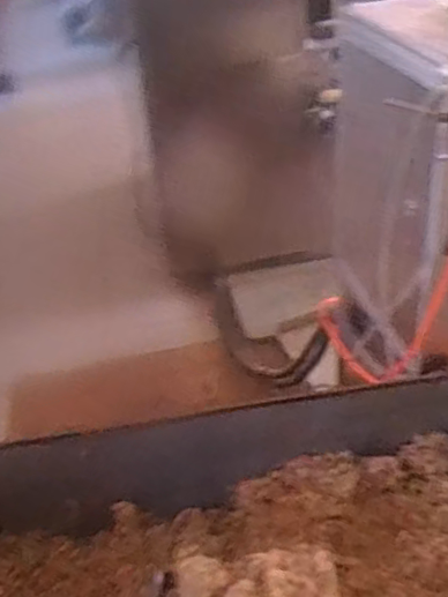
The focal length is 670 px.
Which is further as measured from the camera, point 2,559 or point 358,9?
point 358,9

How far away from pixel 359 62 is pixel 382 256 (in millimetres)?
516

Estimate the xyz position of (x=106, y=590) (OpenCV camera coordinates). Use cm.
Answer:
(-16.4, 40.5, 95.2)

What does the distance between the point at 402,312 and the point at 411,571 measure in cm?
43.8

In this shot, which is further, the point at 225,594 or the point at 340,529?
the point at 340,529

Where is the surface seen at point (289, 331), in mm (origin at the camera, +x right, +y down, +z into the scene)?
(250, 126, 2577)

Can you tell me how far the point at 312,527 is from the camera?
0.918 m

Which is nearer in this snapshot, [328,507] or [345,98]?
[328,507]

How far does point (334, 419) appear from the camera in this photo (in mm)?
1081

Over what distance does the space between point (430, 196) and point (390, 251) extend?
0.442 ft

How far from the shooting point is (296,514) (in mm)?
931

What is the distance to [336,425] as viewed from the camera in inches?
42.47

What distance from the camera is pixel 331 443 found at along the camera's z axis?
1.082 m

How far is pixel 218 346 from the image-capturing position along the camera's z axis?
2360 millimetres

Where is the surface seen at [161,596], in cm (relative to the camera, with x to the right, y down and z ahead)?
(-7.3, 34.3, 79.0)

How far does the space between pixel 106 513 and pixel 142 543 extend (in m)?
0.071

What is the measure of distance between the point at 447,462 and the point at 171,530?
408 millimetres

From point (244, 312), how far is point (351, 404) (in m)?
1.527

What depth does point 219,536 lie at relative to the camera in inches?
37.55

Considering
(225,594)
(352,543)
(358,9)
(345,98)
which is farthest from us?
(345,98)

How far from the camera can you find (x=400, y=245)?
3.951ft

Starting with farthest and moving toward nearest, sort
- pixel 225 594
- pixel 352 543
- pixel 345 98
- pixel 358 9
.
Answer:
pixel 345 98, pixel 358 9, pixel 352 543, pixel 225 594

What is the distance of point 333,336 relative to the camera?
1.686 m
